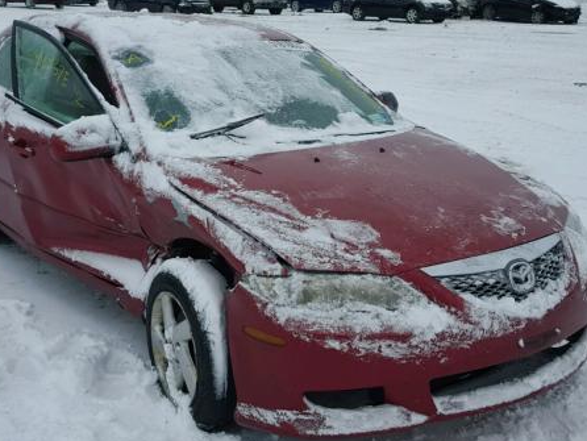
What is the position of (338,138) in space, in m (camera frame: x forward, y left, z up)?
(3.73, -0.22, 0.39)

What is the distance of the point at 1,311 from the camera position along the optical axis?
13.2ft

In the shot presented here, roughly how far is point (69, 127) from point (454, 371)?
194 cm

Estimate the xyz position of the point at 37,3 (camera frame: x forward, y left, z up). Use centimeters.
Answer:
(3017, 1014, 859)

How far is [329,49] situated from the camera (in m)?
16.6

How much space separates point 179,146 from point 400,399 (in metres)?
1.44

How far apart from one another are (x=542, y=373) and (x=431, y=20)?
78.9 feet

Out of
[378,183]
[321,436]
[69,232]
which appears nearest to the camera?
[321,436]

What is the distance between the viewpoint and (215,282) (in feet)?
9.52

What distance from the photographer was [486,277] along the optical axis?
2773mm

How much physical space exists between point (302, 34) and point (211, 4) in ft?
32.5

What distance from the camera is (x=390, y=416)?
266cm

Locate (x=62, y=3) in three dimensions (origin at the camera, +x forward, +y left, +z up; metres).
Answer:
(30.14, 9.13, 8.58)

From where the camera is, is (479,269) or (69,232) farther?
(69,232)

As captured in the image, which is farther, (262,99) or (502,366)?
(262,99)

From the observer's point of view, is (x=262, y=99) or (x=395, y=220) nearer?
(x=395, y=220)

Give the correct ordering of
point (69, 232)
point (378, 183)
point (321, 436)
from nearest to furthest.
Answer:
point (321, 436) < point (378, 183) < point (69, 232)

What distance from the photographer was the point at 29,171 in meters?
3.96

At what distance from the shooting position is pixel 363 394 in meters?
2.71

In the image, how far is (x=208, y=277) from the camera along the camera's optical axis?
2.92m

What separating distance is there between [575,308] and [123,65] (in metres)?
2.32

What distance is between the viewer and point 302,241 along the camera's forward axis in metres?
2.74

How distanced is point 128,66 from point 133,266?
3.31 ft
